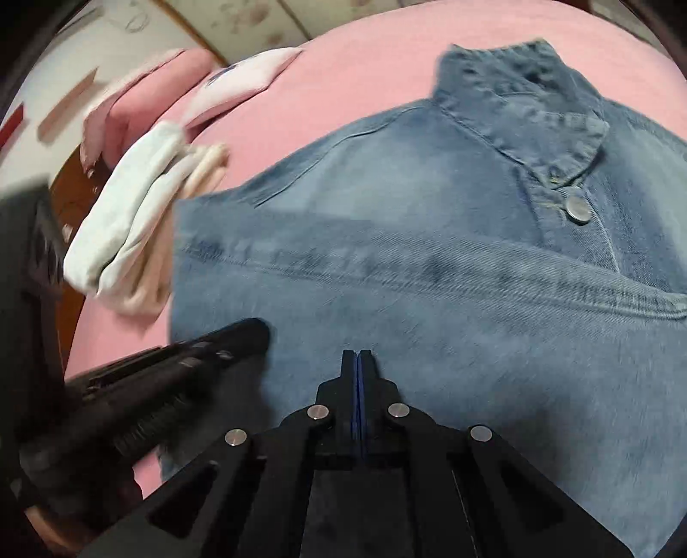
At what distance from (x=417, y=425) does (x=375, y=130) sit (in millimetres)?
218

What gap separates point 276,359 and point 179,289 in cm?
10.7

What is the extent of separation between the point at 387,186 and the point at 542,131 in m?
0.131

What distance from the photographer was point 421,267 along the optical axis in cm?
13.8

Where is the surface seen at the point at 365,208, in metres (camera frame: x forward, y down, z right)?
(0.172, -0.057, 0.011)

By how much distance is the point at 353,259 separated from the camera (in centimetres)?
14.8

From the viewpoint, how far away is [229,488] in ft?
0.153

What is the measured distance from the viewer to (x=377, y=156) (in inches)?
7.39

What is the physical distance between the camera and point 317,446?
0.070 metres

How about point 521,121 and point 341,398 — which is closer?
point 341,398

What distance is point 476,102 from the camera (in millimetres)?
151

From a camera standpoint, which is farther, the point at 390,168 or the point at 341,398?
the point at 390,168

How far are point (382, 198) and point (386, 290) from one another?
0.072 meters

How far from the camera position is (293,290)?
15.4 centimetres

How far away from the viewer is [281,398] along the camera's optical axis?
136mm

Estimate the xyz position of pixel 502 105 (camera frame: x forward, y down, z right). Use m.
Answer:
(0.140, -0.147, 0.122)
